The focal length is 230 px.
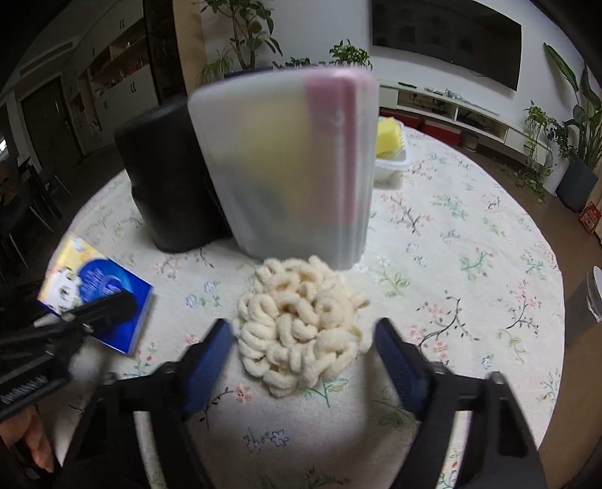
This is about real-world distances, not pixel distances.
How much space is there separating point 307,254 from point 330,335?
0.216ft

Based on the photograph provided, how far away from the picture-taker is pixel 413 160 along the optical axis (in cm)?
26.5

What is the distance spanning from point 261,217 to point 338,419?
0.395ft

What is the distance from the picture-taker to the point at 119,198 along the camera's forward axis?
258 mm

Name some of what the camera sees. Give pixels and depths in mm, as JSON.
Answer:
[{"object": "cream chenille sponge", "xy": [301, 324], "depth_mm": 99}]

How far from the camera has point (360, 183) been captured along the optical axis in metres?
0.11

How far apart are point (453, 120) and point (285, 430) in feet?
6.68

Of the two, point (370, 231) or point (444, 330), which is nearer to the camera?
point (444, 330)

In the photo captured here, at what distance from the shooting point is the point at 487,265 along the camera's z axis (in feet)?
0.50

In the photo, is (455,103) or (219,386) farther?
(455,103)

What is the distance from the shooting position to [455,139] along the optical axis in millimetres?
1400

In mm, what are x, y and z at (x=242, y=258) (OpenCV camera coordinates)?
(-45, -3, 169)

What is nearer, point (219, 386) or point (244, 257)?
point (219, 386)

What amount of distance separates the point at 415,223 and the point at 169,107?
0.21m

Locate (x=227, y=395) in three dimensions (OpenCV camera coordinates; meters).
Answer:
(-0.041, 0.073, 0.107)

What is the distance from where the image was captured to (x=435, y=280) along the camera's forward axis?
147mm

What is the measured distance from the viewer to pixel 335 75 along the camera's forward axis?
7.3 centimetres

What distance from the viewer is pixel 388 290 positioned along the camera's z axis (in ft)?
0.47
